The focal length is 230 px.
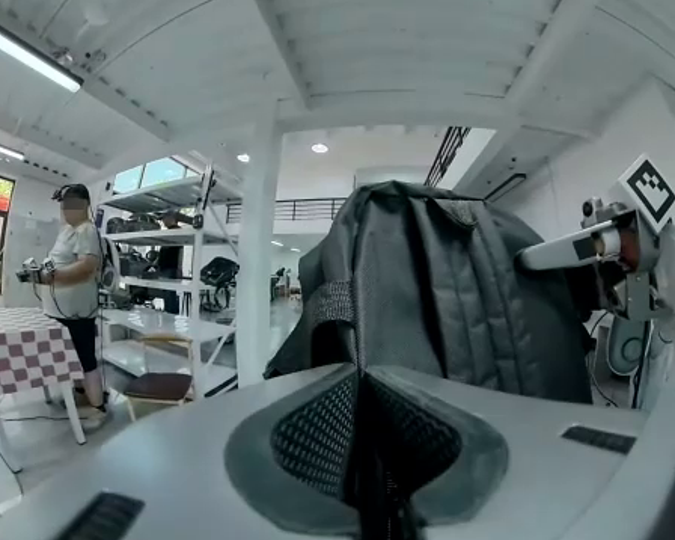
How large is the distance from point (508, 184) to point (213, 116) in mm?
4056

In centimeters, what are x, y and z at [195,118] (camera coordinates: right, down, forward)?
(-170.9, -171.4, 213.1)

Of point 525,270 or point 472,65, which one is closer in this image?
point 525,270

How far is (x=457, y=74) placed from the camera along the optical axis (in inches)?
54.90

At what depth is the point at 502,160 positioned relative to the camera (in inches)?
105.49

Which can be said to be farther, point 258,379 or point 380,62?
point 258,379

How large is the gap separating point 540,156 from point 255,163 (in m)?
3.817

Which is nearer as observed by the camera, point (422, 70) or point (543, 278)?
point (543, 278)

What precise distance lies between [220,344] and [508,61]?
11.137 feet

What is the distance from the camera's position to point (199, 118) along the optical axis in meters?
2.145

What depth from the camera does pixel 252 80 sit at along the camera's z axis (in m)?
1.664

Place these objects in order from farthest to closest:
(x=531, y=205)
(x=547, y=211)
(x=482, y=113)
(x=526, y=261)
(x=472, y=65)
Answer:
(x=531, y=205), (x=547, y=211), (x=482, y=113), (x=472, y=65), (x=526, y=261)

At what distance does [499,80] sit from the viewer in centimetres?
132.4

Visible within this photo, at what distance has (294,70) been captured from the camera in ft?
4.794

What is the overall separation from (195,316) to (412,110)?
8.114 feet

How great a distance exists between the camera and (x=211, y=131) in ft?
7.036

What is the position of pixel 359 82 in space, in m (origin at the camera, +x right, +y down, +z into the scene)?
(0.160, -1.704, 1.674)

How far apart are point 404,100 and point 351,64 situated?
1.943 ft

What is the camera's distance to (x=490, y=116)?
5.176ft

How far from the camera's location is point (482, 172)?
123.22 inches

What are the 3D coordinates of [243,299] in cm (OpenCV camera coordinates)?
(-82.3, 26.1, 194.5)

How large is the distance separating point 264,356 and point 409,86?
9.381 feet

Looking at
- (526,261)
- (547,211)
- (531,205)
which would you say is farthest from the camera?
(531,205)
